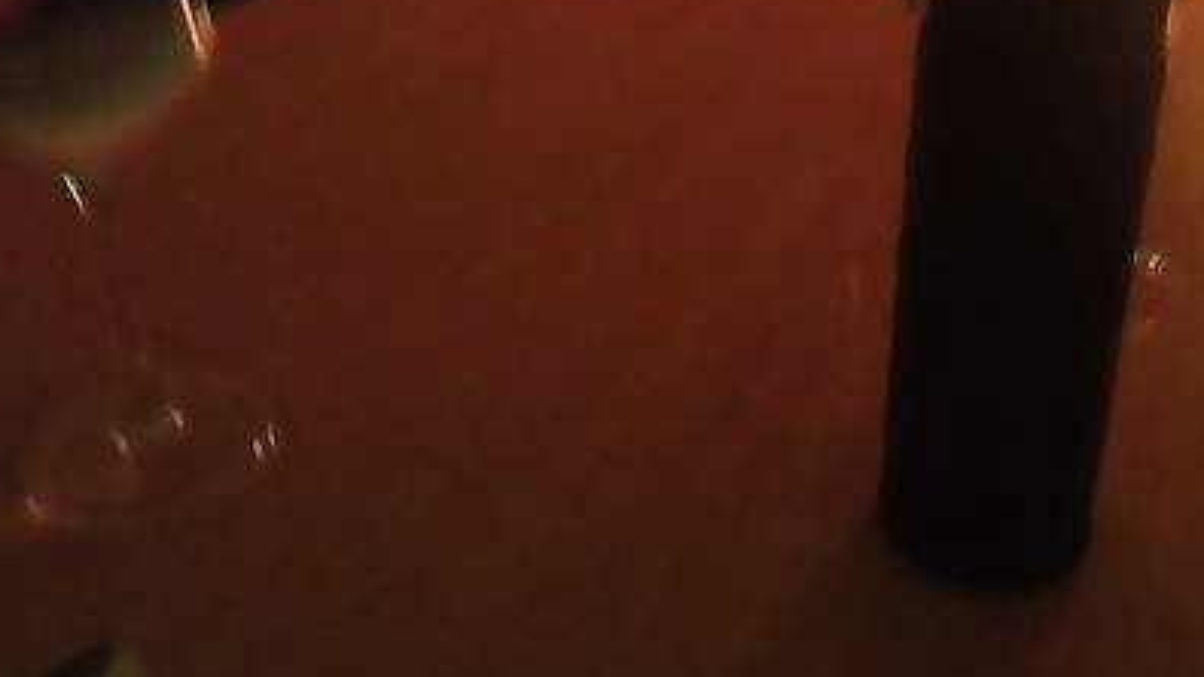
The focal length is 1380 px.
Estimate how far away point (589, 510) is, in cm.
43.8
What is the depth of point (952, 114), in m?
0.351
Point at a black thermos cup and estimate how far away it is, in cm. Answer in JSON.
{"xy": [1040, 53], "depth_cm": 33.3}
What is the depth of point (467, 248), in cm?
57.4
